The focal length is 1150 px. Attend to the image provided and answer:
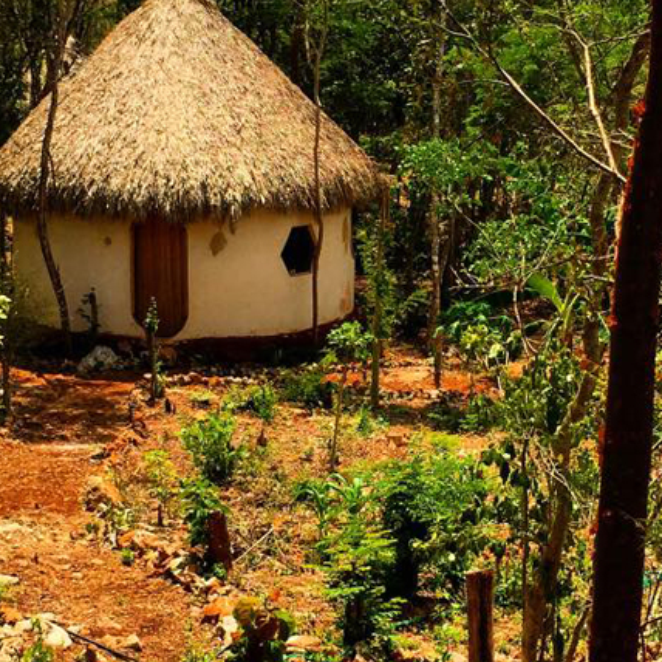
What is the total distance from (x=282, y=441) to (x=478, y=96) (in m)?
6.94

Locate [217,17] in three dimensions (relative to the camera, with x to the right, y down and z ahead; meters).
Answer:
(-1.54, -4.27, 15.68)

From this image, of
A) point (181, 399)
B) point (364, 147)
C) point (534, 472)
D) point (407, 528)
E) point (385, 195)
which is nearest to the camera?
point (534, 472)

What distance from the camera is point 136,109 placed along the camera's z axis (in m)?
14.1

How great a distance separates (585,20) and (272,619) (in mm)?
6509

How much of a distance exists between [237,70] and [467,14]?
3082 mm

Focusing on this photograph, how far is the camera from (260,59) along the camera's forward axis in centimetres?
1582

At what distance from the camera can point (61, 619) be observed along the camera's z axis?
21.6ft

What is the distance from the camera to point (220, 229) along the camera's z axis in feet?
45.8

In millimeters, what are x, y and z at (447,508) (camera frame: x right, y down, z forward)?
(695, 1050, 6797)

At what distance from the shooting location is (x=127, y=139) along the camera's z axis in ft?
45.3

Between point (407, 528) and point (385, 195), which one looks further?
point (385, 195)

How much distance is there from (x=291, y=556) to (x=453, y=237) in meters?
9.86

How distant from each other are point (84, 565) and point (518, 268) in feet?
15.9

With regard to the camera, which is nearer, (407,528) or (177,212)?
(407,528)

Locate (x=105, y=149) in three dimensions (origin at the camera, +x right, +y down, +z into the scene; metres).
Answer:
(-2.67, -2.17, 13.81)

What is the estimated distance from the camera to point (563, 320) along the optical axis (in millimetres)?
4002

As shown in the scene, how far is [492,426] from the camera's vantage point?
7729 millimetres

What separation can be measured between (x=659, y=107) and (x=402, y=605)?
487 cm

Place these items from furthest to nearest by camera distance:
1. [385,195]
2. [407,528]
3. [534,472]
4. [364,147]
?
1. [364,147]
2. [385,195]
3. [407,528]
4. [534,472]

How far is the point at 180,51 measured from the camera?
1475 cm

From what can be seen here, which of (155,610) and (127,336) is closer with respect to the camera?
(155,610)

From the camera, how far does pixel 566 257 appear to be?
9.45ft
